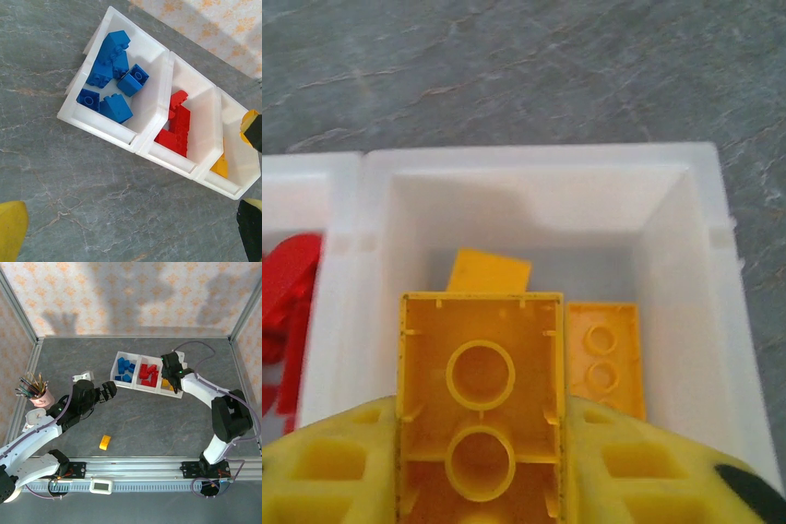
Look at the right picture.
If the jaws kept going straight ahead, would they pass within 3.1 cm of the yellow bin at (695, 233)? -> no
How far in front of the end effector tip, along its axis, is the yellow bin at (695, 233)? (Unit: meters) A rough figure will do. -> about 0.06 m
